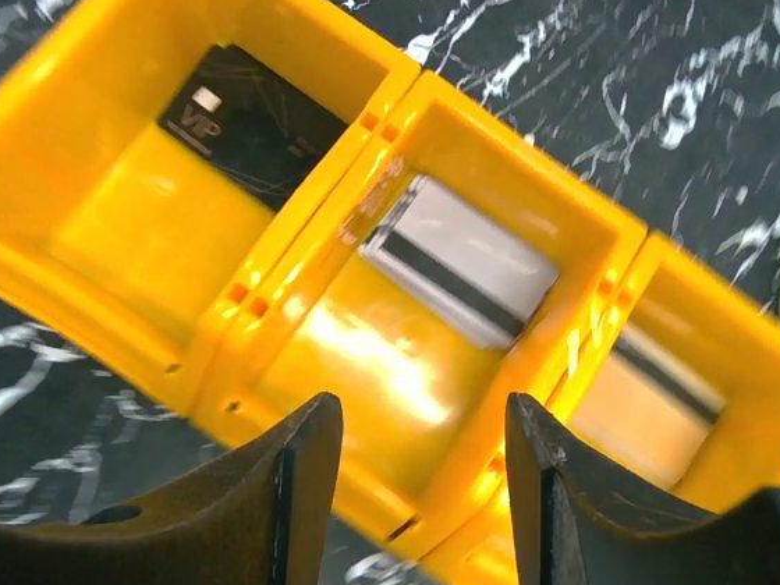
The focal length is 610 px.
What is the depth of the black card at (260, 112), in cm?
32.4
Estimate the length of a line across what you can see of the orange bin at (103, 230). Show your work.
Physical size ≈ 12.1 cm
Opposite edges: (27, 56), (293, 239)
Apparent size = √((293 − 27)² + (239 − 56)²) = 323 px
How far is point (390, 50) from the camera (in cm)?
25.2
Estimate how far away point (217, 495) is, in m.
0.082
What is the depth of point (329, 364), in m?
0.306
